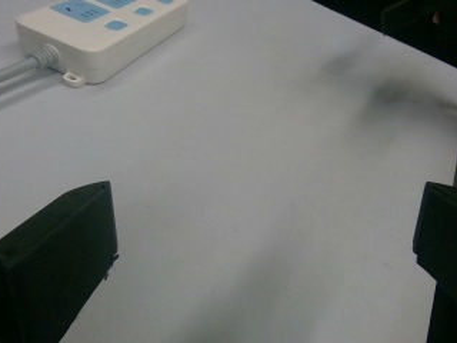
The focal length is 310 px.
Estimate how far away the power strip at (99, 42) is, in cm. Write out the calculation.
True span ≈ 11.6 cm
Endpoints: (20, 42), (160, 42)
Apparent span = 160 - 20 = 140 px
Distance = focal length × true span / apparent span = 310 × 11.6 / 140 = 25.7 cm
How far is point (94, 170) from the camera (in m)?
0.188
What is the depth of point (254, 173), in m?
0.222
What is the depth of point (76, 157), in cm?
19.1
